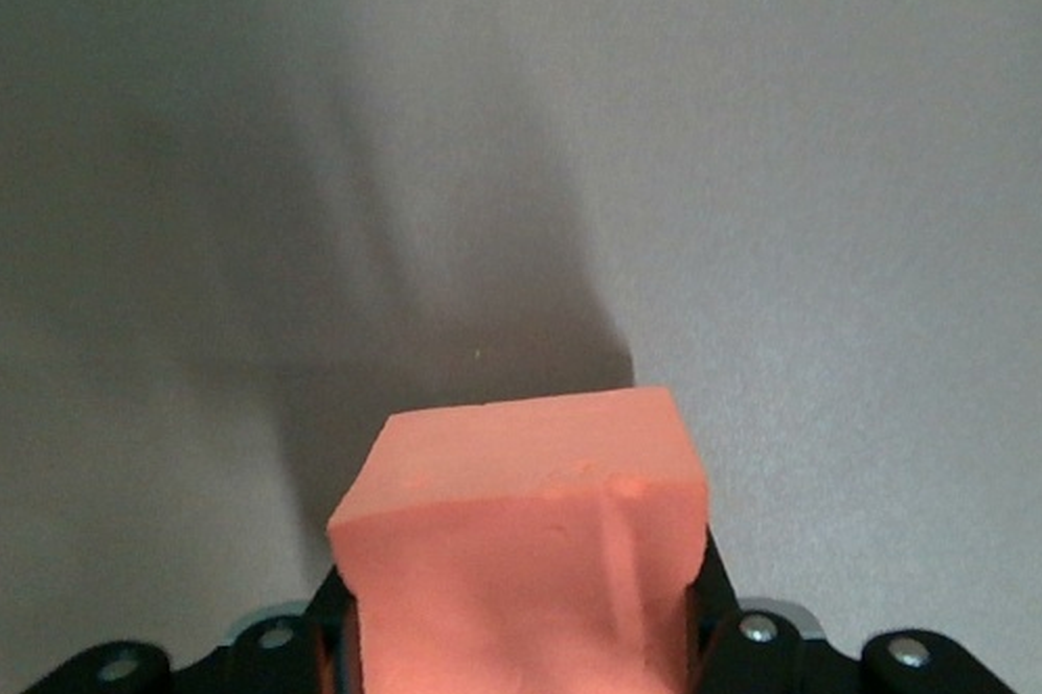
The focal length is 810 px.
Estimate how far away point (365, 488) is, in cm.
13.4
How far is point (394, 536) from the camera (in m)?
0.124
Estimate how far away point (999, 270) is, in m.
0.208
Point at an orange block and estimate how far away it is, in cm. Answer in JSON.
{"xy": [515, 538], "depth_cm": 12.5}
